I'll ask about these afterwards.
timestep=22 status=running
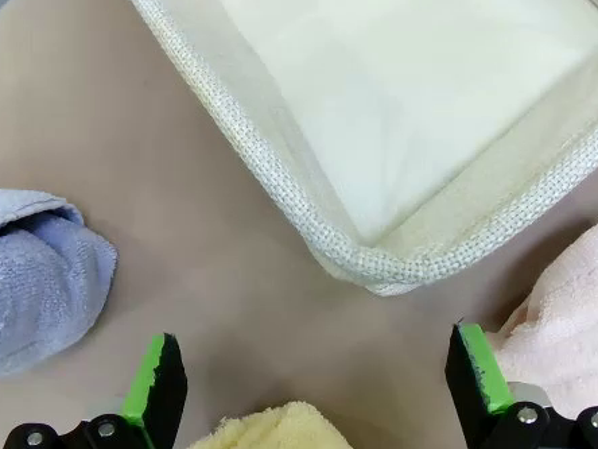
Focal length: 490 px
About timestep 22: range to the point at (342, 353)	23.9 cm
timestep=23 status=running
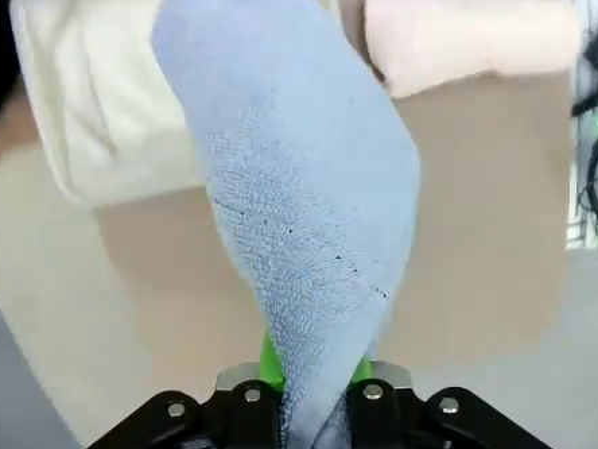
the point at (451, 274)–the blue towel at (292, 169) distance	50.7 cm
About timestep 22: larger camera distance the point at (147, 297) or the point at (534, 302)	the point at (147, 297)
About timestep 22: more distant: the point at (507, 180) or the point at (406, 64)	the point at (406, 64)
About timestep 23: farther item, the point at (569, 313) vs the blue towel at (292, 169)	the point at (569, 313)
